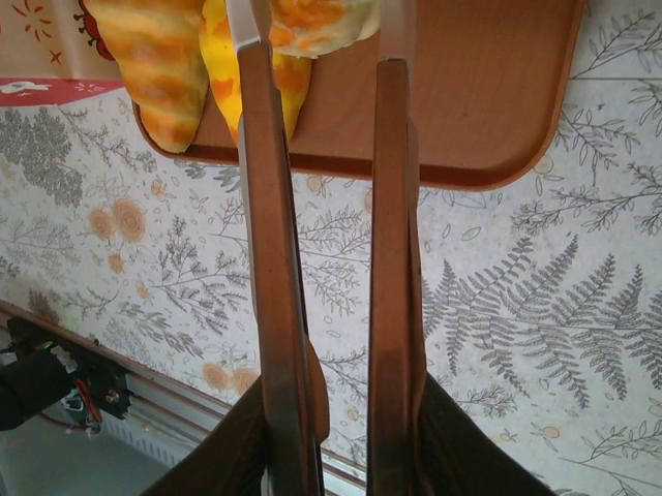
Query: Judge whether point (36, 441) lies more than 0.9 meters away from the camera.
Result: No
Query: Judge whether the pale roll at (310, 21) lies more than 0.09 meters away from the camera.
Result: Yes
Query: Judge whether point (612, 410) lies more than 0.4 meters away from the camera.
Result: No
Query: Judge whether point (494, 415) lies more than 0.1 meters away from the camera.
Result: Yes
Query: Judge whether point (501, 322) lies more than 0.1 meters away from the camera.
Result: Yes
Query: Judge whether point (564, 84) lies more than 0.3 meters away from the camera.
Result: No
